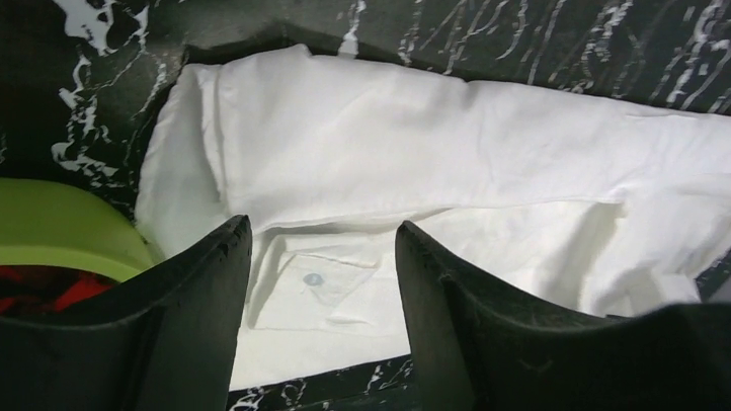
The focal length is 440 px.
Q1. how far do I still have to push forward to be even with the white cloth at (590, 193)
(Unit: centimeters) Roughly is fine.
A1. Approx. 13 cm

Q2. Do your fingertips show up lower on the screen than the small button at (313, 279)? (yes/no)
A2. No

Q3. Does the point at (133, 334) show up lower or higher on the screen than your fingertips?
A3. Lower

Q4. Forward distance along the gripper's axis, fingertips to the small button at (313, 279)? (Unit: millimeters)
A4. Approx. 53 mm

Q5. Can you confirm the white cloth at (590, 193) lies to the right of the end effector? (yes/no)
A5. Yes

